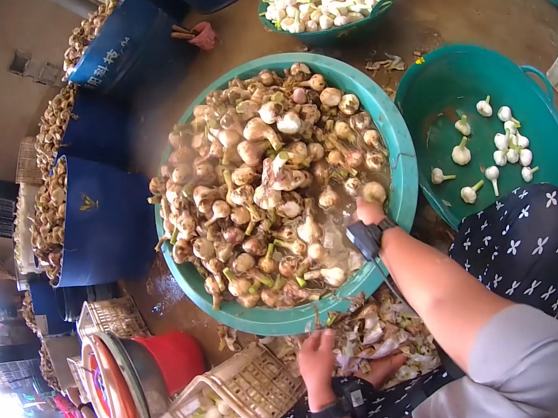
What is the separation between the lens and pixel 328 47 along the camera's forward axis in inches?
31.35

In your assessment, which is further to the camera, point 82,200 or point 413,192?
point 82,200

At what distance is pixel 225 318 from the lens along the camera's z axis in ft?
1.873

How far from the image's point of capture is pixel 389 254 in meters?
0.356

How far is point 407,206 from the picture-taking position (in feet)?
1.450

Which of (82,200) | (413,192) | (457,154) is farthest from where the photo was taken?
(82,200)

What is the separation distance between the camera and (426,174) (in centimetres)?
59.8

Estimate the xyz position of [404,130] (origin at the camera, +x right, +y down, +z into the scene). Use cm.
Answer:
(26.5, -17.1, 45.9)

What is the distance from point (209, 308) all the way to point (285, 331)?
0.704 feet

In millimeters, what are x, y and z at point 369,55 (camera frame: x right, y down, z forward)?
(322, -567, 727)

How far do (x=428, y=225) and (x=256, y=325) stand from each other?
51.9 centimetres

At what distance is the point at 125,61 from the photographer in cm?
81.6

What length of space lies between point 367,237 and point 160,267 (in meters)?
0.946

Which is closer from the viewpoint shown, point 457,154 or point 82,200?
point 457,154

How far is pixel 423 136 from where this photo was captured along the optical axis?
1.985ft

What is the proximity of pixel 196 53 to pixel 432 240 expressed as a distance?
141.0 centimetres

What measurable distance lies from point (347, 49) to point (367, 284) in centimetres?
82.3

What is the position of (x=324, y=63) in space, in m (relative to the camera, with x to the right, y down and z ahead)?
(0.116, -0.383, 0.555)

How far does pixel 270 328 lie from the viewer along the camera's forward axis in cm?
52.5

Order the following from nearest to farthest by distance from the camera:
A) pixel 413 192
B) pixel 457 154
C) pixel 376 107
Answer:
pixel 413 192, pixel 376 107, pixel 457 154

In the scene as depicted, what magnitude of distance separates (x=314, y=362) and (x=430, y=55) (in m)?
0.772

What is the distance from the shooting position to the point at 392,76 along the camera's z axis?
2.260ft

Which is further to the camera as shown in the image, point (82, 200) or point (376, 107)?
point (82, 200)
